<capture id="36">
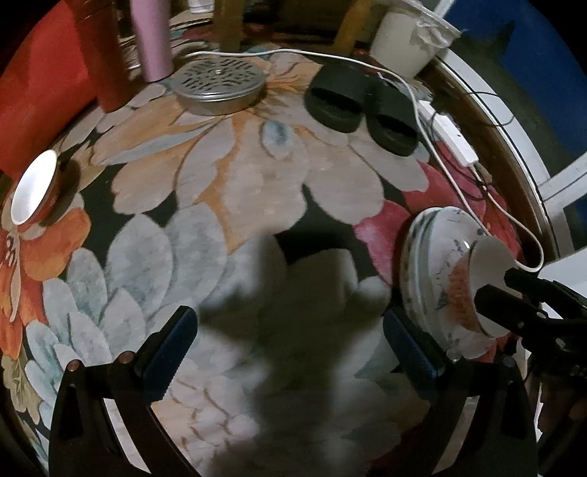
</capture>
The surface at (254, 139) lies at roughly 26.2 cm from the camera.
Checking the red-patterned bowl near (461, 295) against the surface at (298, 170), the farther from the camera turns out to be the surface at (298, 170).
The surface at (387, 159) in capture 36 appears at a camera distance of 30.6 cm.
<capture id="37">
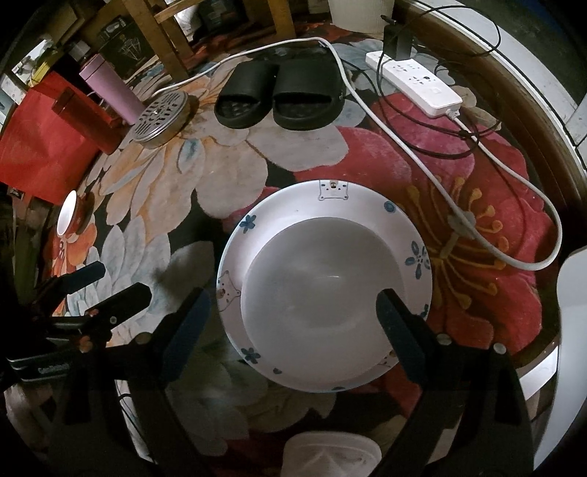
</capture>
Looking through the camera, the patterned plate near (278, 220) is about 21.9 cm away.
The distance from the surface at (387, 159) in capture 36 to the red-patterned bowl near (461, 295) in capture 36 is 22.3 cm.
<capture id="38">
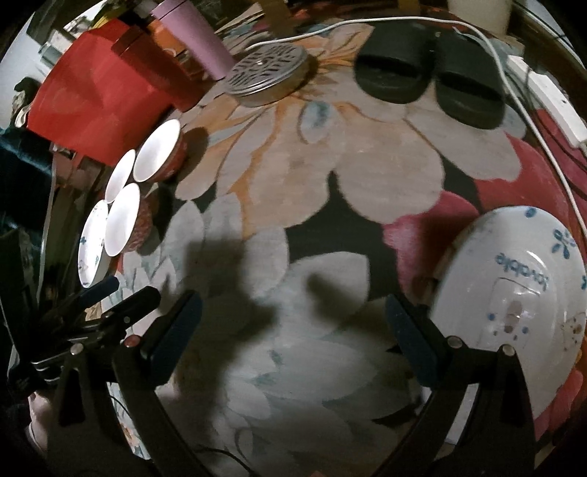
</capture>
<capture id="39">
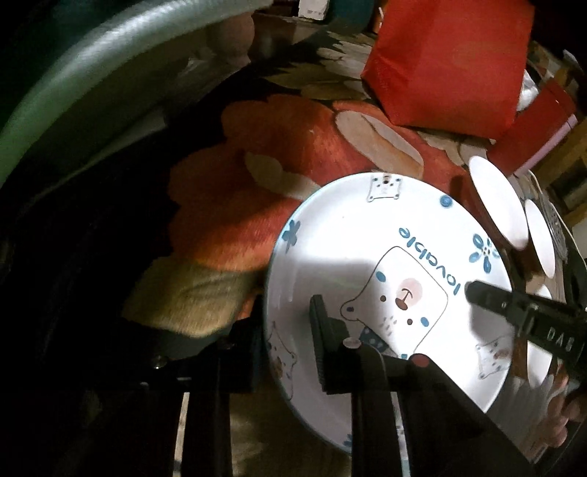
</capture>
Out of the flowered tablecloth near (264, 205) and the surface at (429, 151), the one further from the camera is the surface at (429, 151).
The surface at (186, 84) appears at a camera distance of 19.0 cm.
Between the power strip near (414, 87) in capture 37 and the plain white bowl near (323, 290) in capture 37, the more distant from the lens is the power strip.
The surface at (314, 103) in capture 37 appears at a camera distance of 28.4 cm.
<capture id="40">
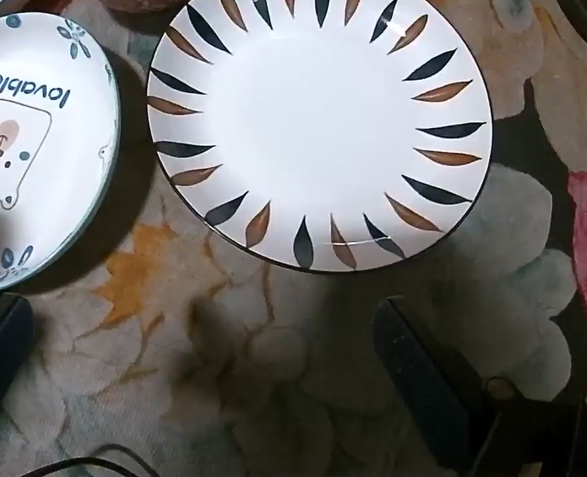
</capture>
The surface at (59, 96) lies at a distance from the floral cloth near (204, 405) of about 20.6 cm.
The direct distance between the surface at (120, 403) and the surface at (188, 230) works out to 10.6 cm.
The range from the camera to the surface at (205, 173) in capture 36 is 23.3 cm.
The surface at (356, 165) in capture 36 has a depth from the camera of 28.5 cm.
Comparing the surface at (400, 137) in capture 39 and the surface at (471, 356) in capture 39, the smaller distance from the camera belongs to the surface at (471, 356) in capture 39.
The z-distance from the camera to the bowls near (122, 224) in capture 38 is 30.2 cm.
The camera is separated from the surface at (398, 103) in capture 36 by 29.7 cm.
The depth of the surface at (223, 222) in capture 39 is 15.4 cm.
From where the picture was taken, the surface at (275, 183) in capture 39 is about 17.1 cm away.
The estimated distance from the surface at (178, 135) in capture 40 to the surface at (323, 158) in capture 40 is 8.2 cm.
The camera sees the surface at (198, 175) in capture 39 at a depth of 16.4 cm.
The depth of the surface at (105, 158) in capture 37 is 40.8 cm.
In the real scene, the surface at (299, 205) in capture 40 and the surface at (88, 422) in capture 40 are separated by 17.1 cm, point to point.
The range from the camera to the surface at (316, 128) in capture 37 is 29.4 cm.
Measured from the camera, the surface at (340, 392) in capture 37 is 19.4 cm away.
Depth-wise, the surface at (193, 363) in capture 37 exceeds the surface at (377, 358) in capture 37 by 7.3 cm.
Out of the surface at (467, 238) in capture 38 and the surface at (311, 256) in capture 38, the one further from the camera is the surface at (311, 256) in capture 38.
